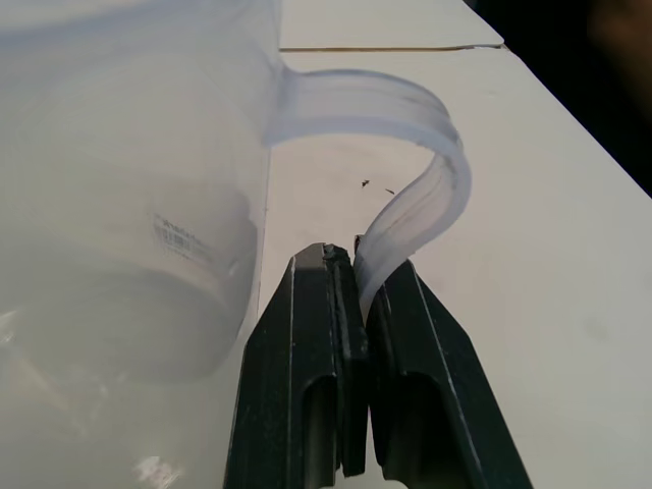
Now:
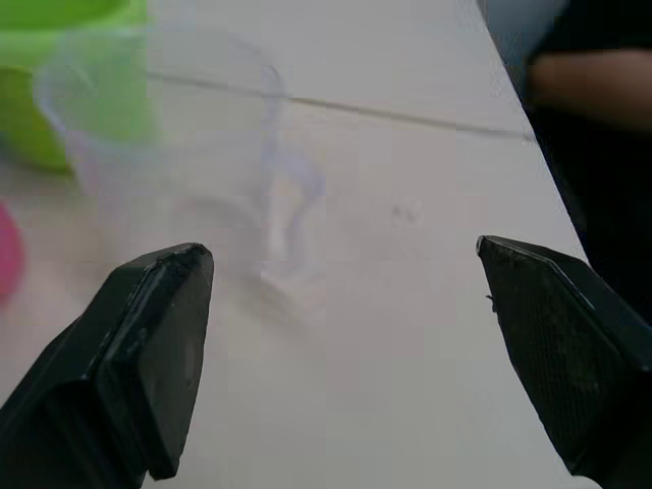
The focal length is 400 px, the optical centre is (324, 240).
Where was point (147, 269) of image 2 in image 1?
on the gripper
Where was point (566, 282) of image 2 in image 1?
on the gripper
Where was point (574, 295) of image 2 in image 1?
on the gripper
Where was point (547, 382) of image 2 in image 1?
on the gripper
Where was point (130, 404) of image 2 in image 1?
on the gripper
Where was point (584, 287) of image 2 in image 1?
on the gripper
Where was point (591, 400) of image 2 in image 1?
on the gripper
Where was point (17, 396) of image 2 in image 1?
on the gripper
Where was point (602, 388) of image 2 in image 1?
on the gripper
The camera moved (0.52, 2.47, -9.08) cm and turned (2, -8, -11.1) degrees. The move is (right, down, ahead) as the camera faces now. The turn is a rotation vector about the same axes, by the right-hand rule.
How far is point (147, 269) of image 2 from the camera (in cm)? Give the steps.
In image 1: it moves with the camera, so can't triangulate
Estimated depth ≈ 7.1 cm
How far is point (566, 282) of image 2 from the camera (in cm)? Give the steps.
In image 1: it moves with the camera, so can't triangulate
Estimated depth ≈ 6.7 cm
